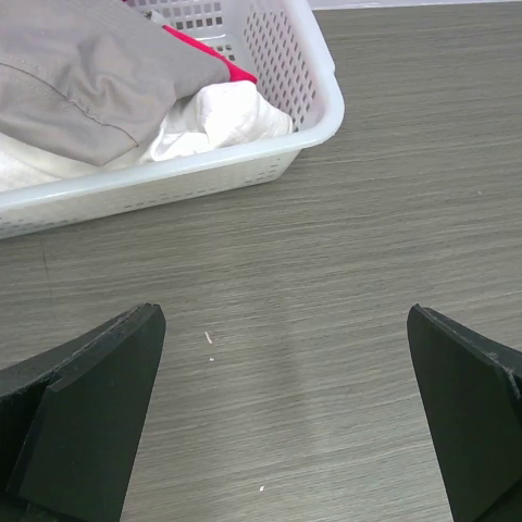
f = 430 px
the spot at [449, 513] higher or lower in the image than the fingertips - Lower.
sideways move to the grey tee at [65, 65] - Left 13.6 cm.
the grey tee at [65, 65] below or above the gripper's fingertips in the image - Above.
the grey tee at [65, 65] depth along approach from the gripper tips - 17.9 cm.
